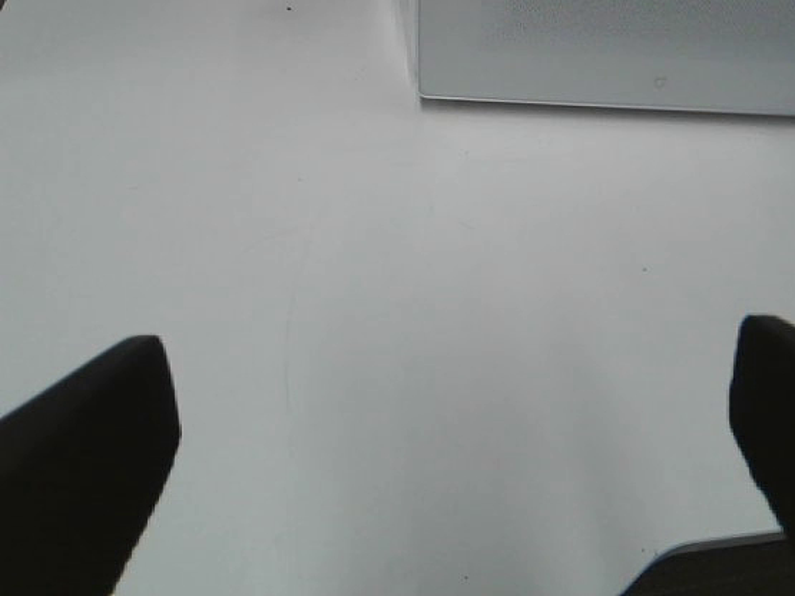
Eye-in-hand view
### what's the forward distance to the microwave at (685,9) from the fingertips along the tool axis
I need it in centimetres. Return JSON.
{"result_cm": 41.3}

### Up or down, going by the wrist camera, to point the end effector at the microwave at (685,9)? Return JSON.
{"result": "up"}

### Should the jaws be shifted right to match up with the microwave at (685,9)? Return JSON.
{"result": true}

